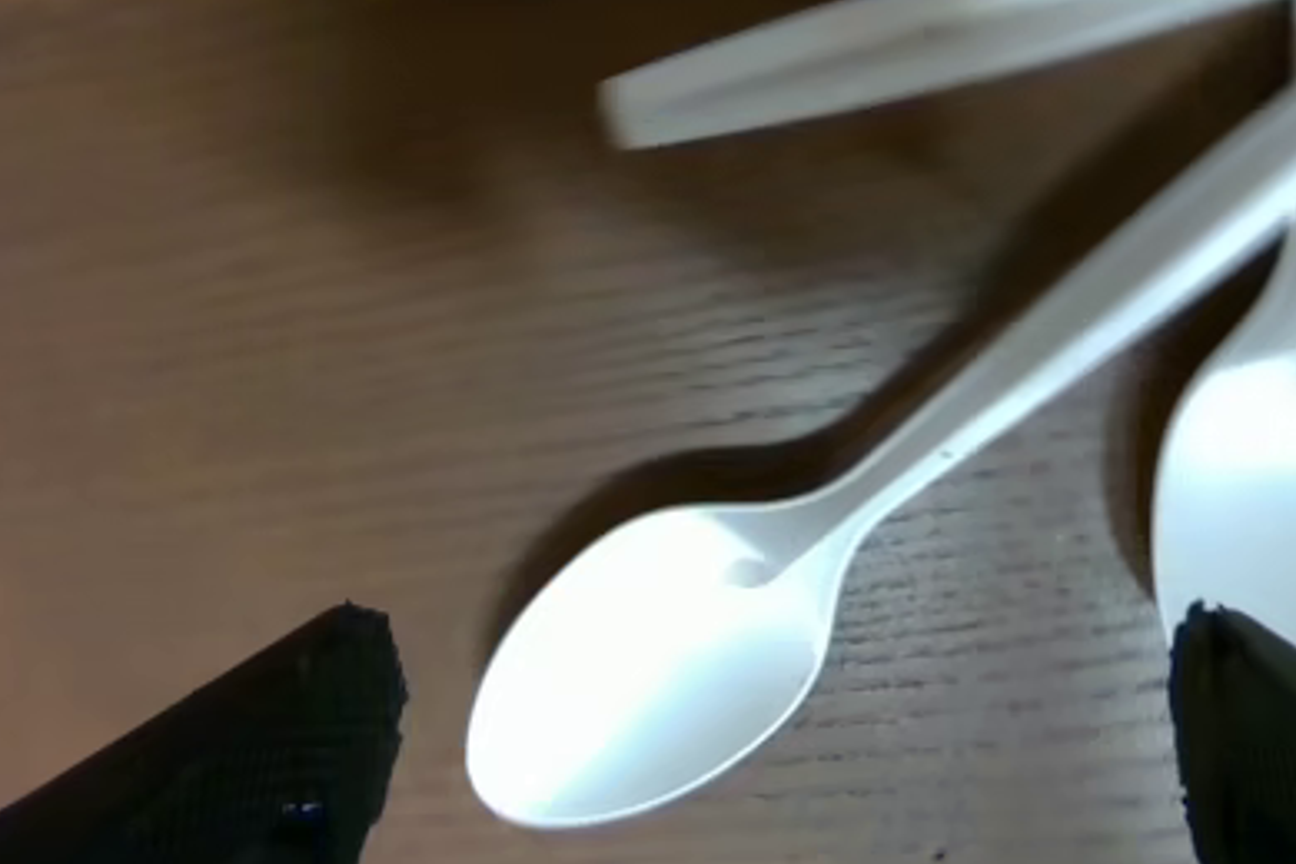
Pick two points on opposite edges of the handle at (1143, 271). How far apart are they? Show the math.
Physical span ≈ 1.2 cm
Opposite edges: (1115, 236), (1176, 311)
Span in the image = √((1176 − 1115)² + (311 − 236)²) = 97 px
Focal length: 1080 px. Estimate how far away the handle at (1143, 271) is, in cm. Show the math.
Distance = focal length × physical span / span in the image = 1080 × 1.2 / 97 = 13.4 cm
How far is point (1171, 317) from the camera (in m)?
0.14
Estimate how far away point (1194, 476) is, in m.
0.14
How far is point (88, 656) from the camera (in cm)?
17.1
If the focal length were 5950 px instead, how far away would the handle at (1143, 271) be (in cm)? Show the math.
Distance = focal length × physical span / span in the image = 5950 × 1.2 / 97 = 73.6 cm
